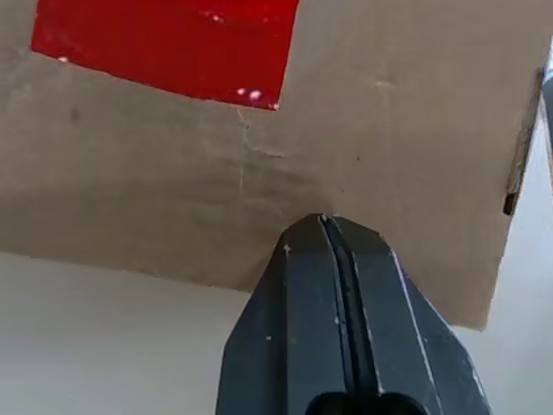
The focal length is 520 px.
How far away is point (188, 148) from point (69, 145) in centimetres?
2.0

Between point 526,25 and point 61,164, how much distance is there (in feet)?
0.32

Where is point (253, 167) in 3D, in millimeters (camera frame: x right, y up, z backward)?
(-4, 7, -97)

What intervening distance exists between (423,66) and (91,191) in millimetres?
68

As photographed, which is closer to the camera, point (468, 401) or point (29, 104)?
point (468, 401)

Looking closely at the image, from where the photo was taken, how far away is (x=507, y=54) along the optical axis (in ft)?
0.35

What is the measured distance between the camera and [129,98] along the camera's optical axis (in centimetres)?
9.1

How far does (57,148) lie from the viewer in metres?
0.09

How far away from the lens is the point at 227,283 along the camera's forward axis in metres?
0.10

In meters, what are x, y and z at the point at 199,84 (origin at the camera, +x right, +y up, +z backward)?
(-0.014, 0.022, -0.093)

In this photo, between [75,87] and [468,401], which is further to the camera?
[75,87]

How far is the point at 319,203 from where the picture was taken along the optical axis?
10.0cm

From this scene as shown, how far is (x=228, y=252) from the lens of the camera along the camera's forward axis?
97mm

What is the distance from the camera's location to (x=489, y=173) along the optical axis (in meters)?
0.11

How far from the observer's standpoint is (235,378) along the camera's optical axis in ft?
0.21

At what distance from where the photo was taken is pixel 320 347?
0.06 meters

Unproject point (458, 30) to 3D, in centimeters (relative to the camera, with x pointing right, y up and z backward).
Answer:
(3.7, 3.6, -10.4)

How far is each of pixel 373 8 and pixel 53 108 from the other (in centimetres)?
6.2

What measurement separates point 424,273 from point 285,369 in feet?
0.18

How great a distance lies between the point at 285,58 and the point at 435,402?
6.4cm
